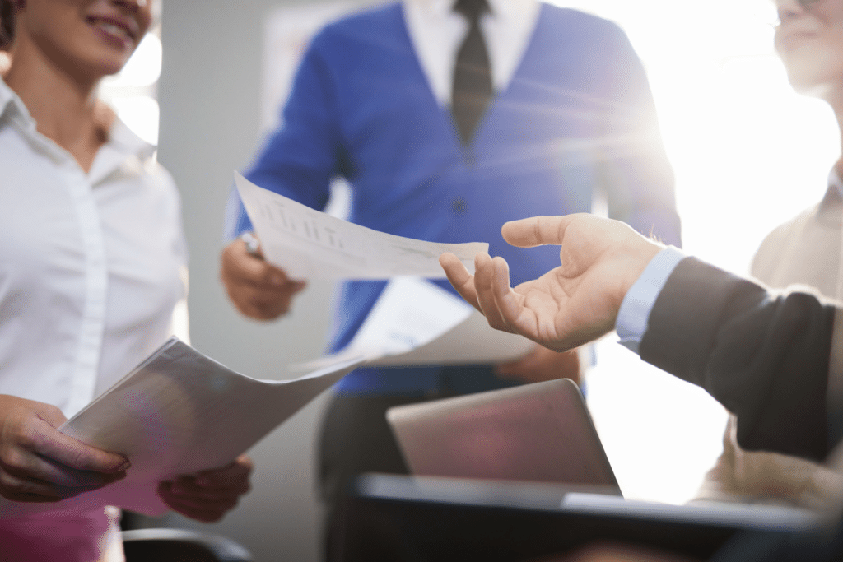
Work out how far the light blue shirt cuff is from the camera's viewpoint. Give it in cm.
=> Maybe 64 cm.
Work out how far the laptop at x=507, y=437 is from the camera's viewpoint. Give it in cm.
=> Maybe 78 cm.
